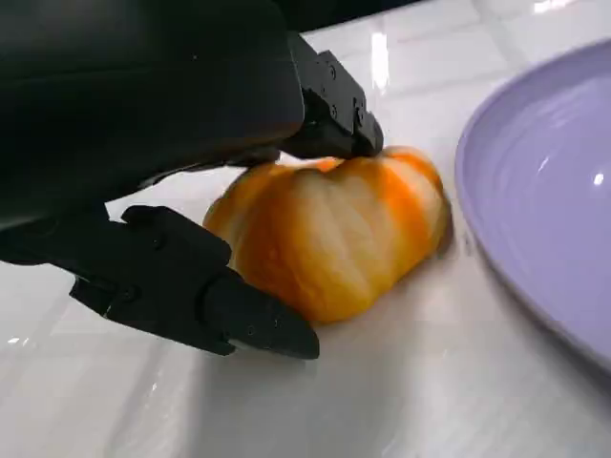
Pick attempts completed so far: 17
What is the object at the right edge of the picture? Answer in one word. Plate
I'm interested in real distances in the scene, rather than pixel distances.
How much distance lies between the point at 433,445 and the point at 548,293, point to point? 64 mm.
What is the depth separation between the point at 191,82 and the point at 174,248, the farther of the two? 26 mm.
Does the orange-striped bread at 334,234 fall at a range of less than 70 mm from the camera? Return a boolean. False
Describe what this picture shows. A black gripper is closing around an orange and cream bread-like item on a shiny white surface, with part of a purple plate beside it.
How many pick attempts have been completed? 17 pick attempts
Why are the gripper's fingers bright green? The gripper's fingers are black, not green.
